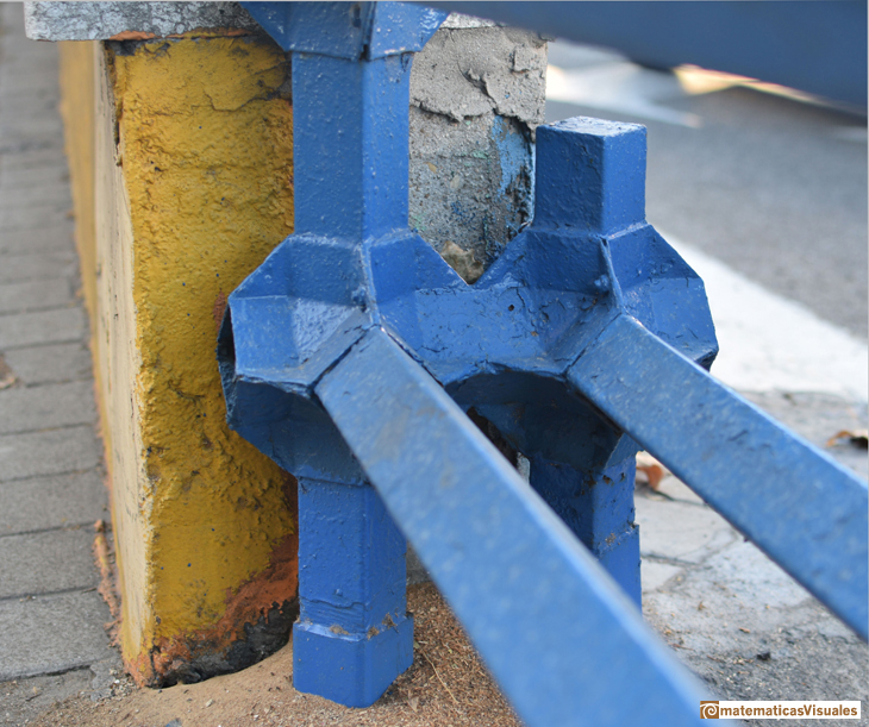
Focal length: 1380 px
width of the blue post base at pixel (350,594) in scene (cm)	5.4
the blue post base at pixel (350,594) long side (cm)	11.8
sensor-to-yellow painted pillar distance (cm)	73.4
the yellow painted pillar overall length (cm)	34.8
